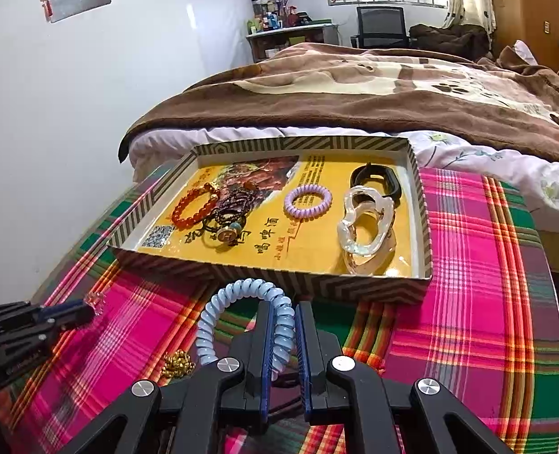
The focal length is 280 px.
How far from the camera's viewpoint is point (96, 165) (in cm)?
121.2

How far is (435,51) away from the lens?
1.543 metres

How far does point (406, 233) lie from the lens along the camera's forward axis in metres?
0.248

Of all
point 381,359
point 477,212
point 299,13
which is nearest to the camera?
point 381,359

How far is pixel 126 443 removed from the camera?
0.039m

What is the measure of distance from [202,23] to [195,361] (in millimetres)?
2233

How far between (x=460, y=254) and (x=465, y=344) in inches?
3.58

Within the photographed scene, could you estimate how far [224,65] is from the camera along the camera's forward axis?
1937 mm

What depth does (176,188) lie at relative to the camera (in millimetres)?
390

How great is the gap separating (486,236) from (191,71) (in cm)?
199.6

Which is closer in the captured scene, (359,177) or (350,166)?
(359,177)

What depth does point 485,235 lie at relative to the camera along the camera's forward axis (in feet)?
0.743

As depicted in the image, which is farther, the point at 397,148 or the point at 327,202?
the point at 397,148

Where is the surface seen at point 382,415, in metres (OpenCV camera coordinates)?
(0.024, 0.045, 0.051)

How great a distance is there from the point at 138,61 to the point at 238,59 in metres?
1.043

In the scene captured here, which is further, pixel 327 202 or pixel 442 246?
pixel 327 202

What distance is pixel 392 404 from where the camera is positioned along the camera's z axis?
0.060 meters

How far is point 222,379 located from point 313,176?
303 mm

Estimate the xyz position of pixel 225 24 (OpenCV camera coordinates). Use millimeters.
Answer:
(-445, -1690, 1828)

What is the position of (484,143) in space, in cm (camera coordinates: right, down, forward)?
(45.0, -19.2, 46.9)

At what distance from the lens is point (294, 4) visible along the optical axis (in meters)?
2.055

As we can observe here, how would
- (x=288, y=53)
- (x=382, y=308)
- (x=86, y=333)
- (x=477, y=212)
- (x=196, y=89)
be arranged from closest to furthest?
(x=382, y=308) → (x=86, y=333) → (x=477, y=212) → (x=196, y=89) → (x=288, y=53)

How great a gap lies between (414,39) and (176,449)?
255.9cm
